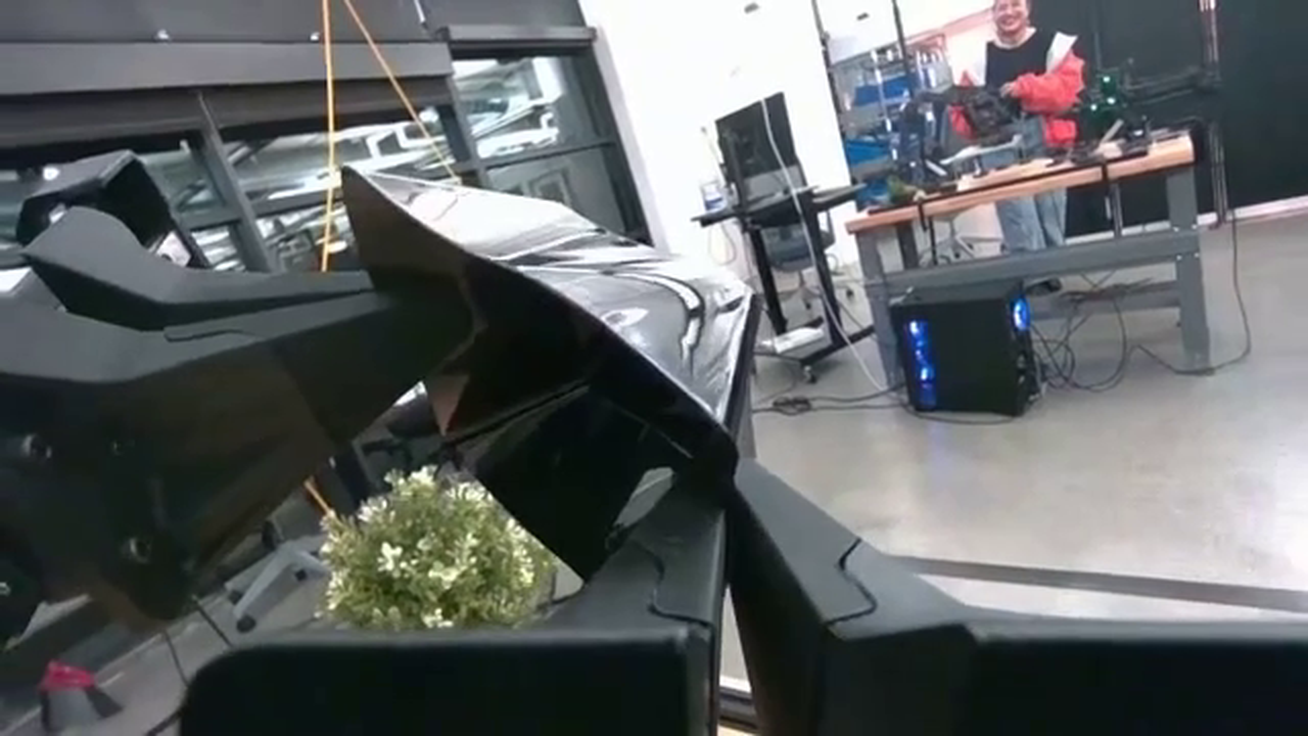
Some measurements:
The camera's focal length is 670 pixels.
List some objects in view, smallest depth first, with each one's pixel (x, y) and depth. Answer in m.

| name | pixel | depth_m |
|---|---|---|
| white flowering plant | [436, 550] | 0.510 |
| wooden workbench | [1174, 156] | 2.198 |
| black computer tower | [963, 348] | 2.633 |
| red jacket | [1053, 93] | 2.889 |
| black computer monitor | [759, 156] | 3.308 |
| black standing desk | [783, 209] | 3.362 |
| black office chair | [787, 248] | 3.791 |

